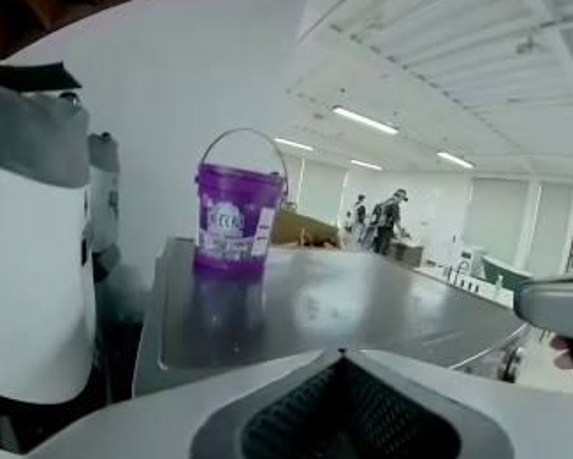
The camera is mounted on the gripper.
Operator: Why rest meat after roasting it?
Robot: Resting lets the meat hold on to more of its juices when it is sliced.
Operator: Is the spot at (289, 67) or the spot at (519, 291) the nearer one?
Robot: spot at (519, 291)
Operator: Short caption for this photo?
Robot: Purple bucket on a metal table
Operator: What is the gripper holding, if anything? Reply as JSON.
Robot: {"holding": null}
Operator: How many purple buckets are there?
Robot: There is one purple bucket.
